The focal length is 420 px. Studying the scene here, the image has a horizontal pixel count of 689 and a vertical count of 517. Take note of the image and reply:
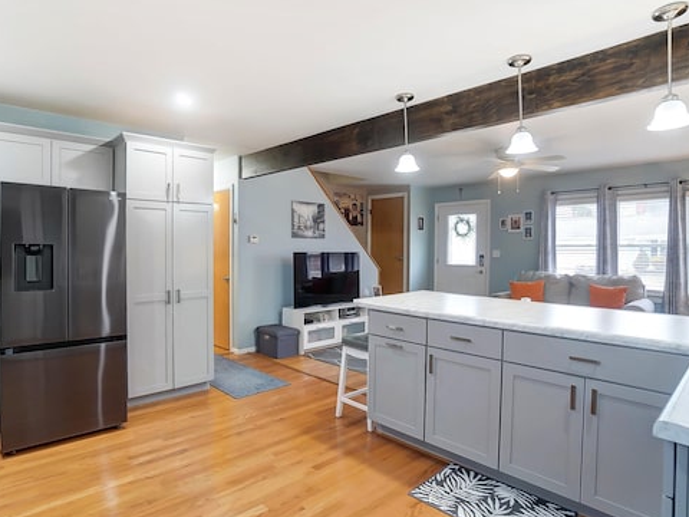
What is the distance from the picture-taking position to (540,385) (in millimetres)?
2132

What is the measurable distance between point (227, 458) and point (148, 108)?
2.59 metres

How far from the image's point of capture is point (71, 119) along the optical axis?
11.0 feet

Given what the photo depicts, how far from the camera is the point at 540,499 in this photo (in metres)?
2.25

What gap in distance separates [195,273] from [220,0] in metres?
2.26

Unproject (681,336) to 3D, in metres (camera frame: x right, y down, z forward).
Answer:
(1.38, 0.32, 1.86)

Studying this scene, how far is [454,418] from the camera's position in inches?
96.7

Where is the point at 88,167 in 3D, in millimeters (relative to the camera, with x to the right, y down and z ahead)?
(-2036, -722, 3208)

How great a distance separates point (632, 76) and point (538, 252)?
4523 mm

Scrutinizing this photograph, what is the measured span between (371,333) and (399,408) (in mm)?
498

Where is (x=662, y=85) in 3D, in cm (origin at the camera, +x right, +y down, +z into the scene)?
(158, -87, 223)

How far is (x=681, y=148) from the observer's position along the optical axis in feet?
16.1

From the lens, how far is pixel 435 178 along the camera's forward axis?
6804 millimetres

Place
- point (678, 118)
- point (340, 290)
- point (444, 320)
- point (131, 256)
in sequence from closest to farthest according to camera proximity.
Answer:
point (678, 118), point (444, 320), point (131, 256), point (340, 290)

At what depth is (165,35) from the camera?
209 cm

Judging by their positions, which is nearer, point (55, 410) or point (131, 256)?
point (55, 410)

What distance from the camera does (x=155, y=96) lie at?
2.92 m

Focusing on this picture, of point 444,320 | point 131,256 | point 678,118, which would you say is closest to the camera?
point 678,118

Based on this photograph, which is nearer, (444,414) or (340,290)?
(444,414)

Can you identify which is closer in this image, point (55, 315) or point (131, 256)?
point (55, 315)

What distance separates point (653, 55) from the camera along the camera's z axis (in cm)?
227

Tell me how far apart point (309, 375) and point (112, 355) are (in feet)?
6.37

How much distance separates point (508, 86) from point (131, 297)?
10.1 ft
